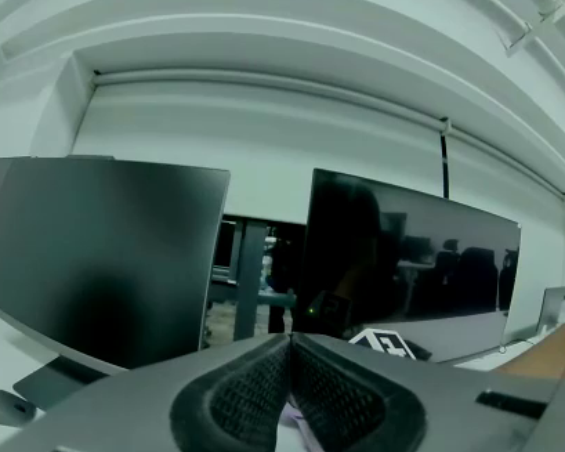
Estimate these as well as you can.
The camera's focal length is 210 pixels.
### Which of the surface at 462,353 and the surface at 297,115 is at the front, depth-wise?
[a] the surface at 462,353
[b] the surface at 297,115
[a]

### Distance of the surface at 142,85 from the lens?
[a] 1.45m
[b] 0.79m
[b]

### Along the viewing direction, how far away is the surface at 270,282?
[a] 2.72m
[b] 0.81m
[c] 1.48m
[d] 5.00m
[b]

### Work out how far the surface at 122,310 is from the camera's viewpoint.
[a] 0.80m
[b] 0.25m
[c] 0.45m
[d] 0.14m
[b]

